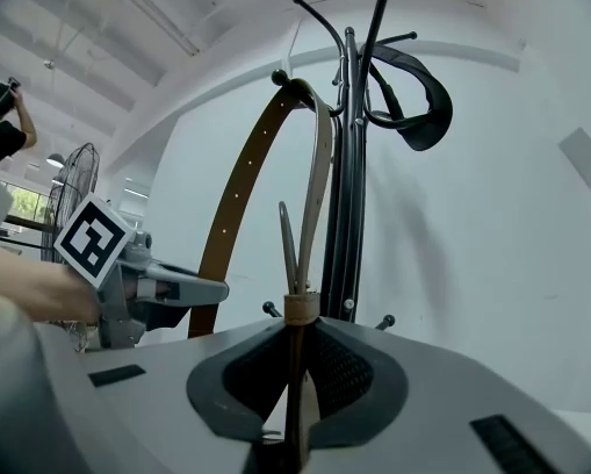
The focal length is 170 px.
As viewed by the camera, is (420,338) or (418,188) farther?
(418,188)

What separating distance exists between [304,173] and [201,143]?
737mm

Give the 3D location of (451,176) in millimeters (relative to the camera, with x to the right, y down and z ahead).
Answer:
(462, -177, 397)

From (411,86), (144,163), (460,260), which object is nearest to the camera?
(460,260)

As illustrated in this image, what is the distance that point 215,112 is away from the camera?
91.3cm

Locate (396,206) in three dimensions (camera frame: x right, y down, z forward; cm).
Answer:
(28.9, -8.6, 45.3)

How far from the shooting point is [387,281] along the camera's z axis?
0.431 meters

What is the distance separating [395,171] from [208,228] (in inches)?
29.11

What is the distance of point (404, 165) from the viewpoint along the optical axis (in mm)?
459

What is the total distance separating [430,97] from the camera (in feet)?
0.609

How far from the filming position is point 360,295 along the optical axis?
450 mm

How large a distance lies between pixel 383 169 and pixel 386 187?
6.4 centimetres

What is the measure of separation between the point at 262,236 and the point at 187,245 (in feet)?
1.397

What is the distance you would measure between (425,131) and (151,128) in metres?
2.190

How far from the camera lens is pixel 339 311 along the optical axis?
0.641ft

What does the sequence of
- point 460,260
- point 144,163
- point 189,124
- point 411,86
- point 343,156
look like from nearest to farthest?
point 343,156 → point 460,260 → point 411,86 → point 189,124 → point 144,163

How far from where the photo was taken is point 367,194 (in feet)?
1.608

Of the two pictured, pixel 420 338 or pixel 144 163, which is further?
pixel 144 163

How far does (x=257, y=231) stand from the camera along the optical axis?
0.609 m

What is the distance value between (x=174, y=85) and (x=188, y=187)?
1.830m

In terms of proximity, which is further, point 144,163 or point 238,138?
point 144,163

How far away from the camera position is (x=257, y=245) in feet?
1.962

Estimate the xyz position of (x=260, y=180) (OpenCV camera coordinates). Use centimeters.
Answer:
(-13.5, -21.6, 64.8)
